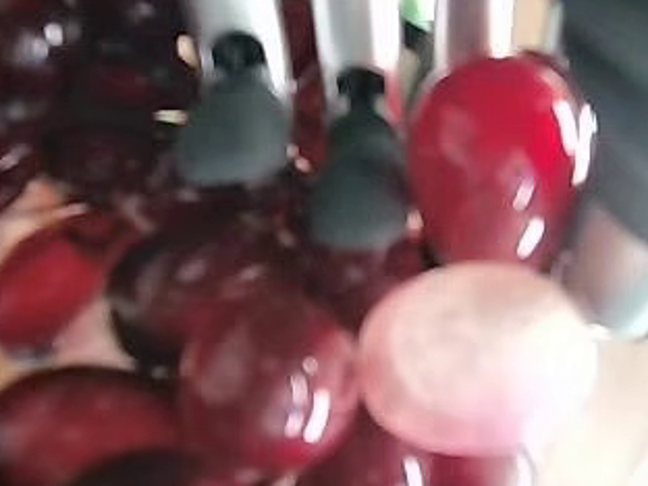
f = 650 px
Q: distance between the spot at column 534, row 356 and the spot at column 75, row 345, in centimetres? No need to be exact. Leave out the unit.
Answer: 8
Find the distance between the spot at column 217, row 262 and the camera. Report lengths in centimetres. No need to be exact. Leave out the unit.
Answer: 11
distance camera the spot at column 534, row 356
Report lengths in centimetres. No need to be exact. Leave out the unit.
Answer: 8
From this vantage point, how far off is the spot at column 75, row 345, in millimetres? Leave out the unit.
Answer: 124
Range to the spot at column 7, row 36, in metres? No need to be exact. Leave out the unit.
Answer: 0.12
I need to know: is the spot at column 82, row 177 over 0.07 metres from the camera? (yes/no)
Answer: yes
